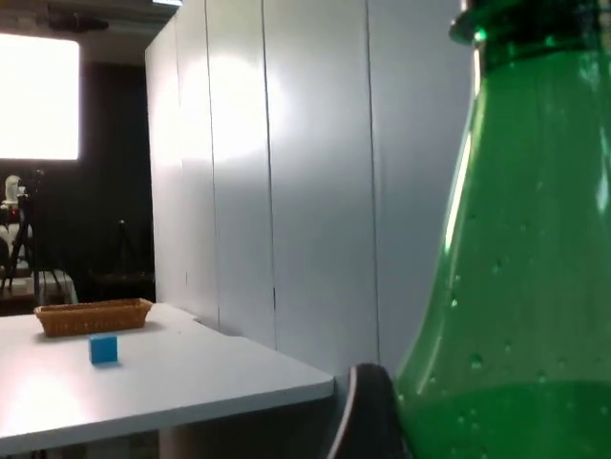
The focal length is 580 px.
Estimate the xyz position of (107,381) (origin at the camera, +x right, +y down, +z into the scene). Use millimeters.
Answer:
(-338, 231, 1005)

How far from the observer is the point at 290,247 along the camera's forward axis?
107.8 centimetres

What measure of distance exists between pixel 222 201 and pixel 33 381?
59.8 cm

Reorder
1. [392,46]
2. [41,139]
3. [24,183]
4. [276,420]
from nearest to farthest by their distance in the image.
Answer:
[392,46] → [276,420] → [41,139] → [24,183]

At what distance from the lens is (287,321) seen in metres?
1.108

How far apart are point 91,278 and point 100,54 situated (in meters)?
1.470

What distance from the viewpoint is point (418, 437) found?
9.6 cm

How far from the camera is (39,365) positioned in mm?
1144

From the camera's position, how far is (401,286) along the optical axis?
0.761m

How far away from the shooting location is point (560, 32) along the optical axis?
90 mm

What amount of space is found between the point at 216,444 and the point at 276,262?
0.601 metres

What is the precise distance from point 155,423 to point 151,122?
1512 mm

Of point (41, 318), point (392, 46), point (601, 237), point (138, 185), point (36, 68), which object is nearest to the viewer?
point (601, 237)

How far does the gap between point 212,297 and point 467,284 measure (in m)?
1.493

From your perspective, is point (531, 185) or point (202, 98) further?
point (202, 98)

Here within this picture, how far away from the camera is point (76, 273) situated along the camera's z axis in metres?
3.745

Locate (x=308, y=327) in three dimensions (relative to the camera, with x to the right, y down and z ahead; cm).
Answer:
(0.8, 14.3, 102.2)

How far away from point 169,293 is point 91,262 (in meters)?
1.990

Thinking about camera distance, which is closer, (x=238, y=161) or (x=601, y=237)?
(x=601, y=237)

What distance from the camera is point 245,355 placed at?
1161 millimetres

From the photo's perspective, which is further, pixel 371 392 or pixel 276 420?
pixel 276 420

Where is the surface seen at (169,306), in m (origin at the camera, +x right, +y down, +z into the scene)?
(-0.462, 0.206, 1.993)

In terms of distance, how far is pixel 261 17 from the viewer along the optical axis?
1140 mm
